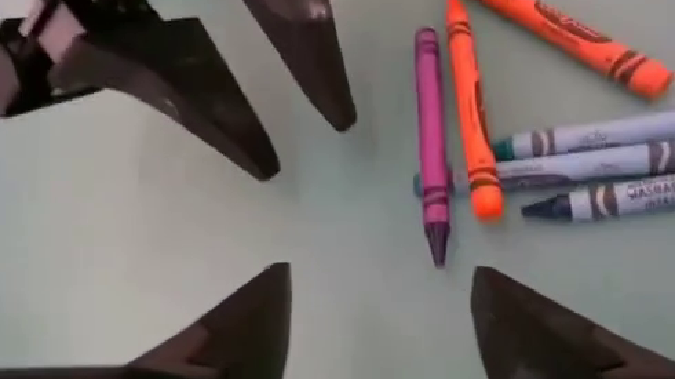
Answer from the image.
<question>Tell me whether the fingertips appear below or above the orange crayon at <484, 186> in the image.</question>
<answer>Below.</answer>
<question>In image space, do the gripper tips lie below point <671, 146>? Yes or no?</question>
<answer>Yes.</answer>
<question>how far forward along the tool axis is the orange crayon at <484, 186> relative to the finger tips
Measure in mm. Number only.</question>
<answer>29</answer>
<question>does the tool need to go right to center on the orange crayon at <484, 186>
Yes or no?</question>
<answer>Yes.</answer>
